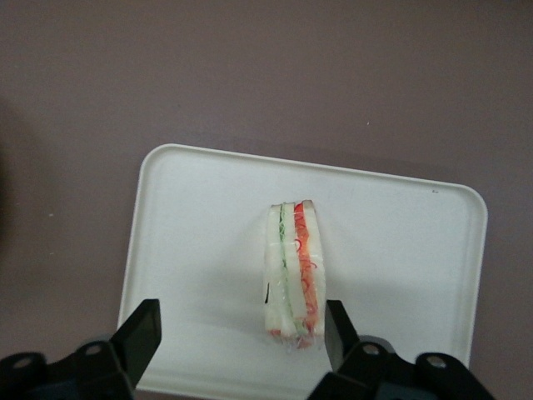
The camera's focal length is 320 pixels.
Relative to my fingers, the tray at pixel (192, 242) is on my left.
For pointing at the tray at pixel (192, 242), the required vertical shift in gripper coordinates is down.
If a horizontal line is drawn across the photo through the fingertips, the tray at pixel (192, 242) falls above it.
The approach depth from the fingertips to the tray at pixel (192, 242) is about 7.3 inches.
